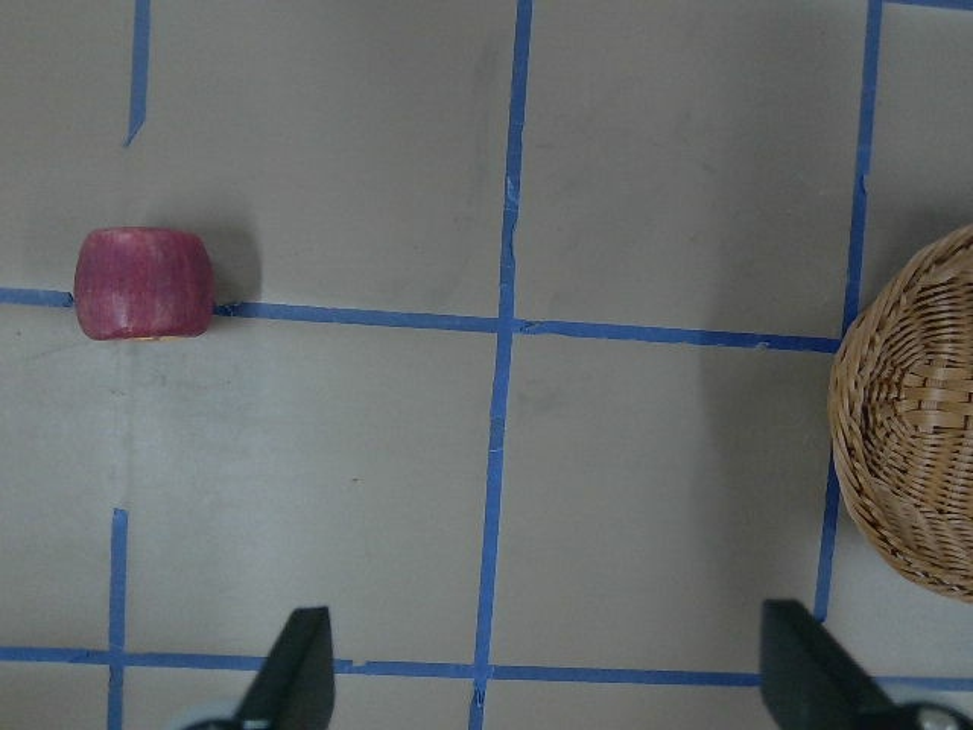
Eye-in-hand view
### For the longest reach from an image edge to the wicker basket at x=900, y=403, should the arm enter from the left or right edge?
left

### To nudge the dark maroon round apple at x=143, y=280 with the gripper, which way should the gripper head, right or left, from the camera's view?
left

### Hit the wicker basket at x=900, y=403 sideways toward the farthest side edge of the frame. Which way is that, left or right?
left

